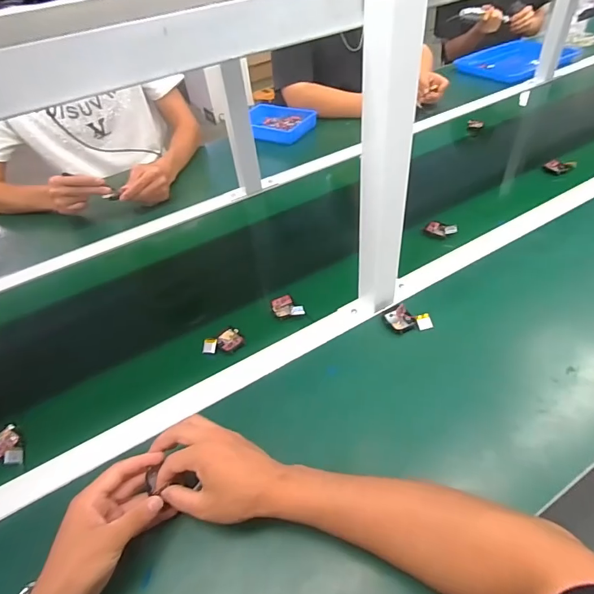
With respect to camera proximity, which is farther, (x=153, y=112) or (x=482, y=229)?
(x=153, y=112)

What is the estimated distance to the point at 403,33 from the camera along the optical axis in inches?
13.66

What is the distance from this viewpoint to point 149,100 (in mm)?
1006

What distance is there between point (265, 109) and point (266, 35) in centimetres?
84.4

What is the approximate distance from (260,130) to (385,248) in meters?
0.667

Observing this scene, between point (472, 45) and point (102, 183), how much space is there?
1.495m

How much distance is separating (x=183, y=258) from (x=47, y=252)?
1.077ft

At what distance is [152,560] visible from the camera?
390 millimetres

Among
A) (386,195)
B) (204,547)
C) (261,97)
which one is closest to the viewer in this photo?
(204,547)

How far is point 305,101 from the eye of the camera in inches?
42.99

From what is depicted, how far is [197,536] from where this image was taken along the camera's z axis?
1.323ft

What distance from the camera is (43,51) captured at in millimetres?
273

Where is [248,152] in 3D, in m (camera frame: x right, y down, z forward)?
(-0.098, -0.292, 0.800)

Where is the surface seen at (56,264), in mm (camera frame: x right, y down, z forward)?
(-478, -64, 783)

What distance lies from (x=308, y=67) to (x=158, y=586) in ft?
3.822

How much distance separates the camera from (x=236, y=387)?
0.521 meters

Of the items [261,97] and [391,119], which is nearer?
[391,119]

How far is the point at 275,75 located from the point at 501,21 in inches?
32.23

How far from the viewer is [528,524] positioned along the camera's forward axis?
1.072 ft

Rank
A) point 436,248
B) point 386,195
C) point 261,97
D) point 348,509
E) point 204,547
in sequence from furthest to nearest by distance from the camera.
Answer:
point 261,97
point 436,248
point 386,195
point 204,547
point 348,509

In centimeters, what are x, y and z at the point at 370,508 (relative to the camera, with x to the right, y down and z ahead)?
(6.7, 19.3, 36.0)

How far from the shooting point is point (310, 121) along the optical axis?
103.3 centimetres

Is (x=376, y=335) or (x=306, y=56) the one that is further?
(x=306, y=56)
